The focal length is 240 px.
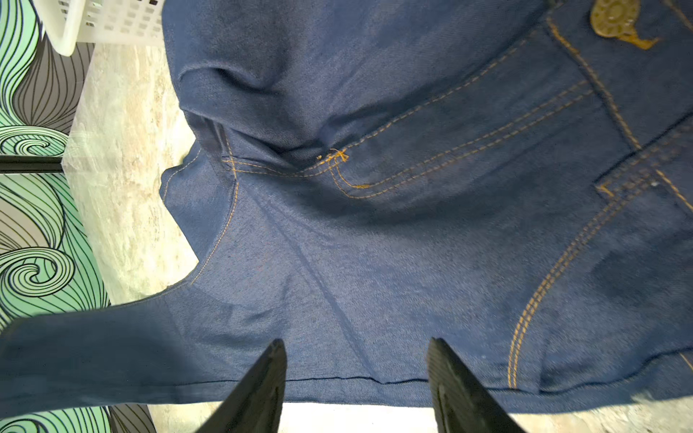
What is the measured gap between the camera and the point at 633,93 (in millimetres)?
124

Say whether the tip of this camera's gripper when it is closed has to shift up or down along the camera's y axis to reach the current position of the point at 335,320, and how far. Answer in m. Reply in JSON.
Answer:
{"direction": "down", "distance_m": 0.048}

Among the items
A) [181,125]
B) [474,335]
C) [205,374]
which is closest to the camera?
[474,335]

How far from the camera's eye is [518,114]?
0.484 ft

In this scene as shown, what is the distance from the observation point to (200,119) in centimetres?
20.5

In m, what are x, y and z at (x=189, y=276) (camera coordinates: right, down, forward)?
(-0.224, 0.079, 0.339)

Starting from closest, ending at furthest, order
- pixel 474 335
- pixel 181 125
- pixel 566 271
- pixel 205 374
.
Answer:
1. pixel 566 271
2. pixel 474 335
3. pixel 181 125
4. pixel 205 374

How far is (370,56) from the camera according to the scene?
0.187 meters

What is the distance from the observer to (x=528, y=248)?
0.472 ft

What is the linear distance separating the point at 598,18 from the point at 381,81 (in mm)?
119

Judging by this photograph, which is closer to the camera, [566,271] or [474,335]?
[566,271]

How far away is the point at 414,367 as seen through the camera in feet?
0.684

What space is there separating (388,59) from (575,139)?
128 mm

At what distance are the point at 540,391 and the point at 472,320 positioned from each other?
0.060 m

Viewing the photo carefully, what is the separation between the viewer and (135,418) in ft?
1.843

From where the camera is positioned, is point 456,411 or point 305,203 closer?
point 456,411

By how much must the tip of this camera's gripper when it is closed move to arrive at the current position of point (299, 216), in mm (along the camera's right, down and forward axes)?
(-39, -50, 88)

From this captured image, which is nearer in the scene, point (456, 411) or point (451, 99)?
point (456, 411)

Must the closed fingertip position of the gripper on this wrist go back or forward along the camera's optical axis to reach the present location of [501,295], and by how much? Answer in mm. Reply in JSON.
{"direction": "forward", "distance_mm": 53}

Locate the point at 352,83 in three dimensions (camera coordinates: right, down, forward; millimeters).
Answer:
(2, -99, 197)

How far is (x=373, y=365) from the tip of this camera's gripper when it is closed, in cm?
16.0

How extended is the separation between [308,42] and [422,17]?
0.320 ft

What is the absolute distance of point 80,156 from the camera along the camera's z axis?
521 mm

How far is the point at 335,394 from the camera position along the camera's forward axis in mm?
262

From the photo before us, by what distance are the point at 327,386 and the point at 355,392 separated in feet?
0.113

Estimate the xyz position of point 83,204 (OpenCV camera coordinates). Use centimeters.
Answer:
(-60.6, -2.3, 55.2)

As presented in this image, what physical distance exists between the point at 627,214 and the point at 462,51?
128mm
